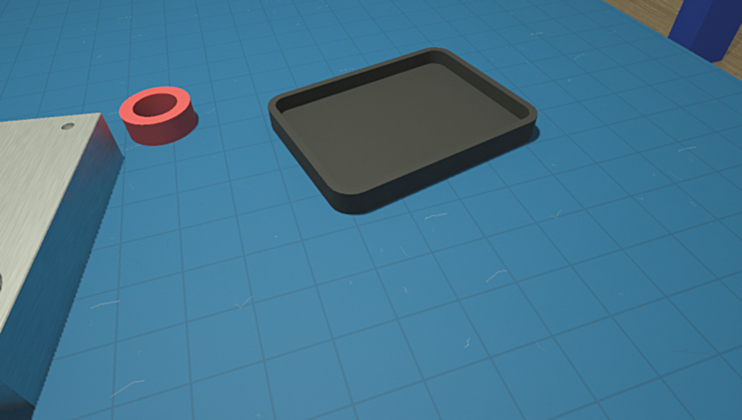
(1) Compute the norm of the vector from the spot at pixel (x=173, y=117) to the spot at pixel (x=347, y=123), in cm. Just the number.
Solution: 12.4
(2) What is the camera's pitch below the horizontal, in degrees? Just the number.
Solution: 45
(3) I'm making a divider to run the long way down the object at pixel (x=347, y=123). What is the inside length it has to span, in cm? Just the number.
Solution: 15.3
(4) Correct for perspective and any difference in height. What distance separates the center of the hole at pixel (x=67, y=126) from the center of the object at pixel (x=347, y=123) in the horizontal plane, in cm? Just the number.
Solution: 21.6
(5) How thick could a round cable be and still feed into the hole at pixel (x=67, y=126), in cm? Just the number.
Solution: 0.8
